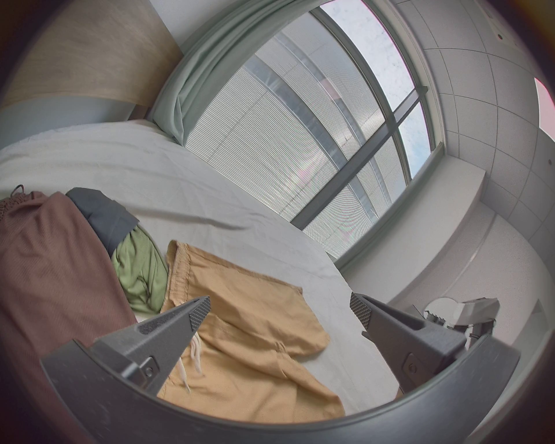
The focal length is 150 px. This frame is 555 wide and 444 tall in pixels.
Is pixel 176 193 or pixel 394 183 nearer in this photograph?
pixel 176 193

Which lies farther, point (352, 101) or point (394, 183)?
point (394, 183)

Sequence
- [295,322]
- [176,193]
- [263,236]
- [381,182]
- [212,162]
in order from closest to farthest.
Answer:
[295,322] < [176,193] < [263,236] < [212,162] < [381,182]

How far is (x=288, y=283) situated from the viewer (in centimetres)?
52.1

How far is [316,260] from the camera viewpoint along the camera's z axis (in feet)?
3.44

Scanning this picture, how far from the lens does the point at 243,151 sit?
1050 mm

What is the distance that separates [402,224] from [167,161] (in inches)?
98.92

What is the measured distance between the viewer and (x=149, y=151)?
46.1 cm

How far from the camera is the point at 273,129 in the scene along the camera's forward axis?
3.367 feet

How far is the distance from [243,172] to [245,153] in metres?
0.15

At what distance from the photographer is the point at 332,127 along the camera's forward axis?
3.810 feet

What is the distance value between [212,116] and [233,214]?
75.1 centimetres

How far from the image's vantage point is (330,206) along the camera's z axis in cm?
151.6

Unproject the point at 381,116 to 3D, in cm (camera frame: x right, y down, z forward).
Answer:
(115.8, -117.3, 122.8)

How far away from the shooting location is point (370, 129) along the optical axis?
1.28 meters

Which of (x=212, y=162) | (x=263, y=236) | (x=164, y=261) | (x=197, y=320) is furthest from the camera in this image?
(x=212, y=162)

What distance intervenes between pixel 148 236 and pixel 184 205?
210mm

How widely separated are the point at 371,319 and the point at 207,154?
1.19 metres

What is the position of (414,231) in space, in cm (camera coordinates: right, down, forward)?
(182.3, 12.4, 153.9)

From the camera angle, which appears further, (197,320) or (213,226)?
(213,226)

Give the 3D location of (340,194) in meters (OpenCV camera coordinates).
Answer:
(0.661, -0.298, 1.476)

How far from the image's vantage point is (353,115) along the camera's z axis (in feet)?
3.76

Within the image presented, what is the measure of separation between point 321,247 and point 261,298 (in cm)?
135.5
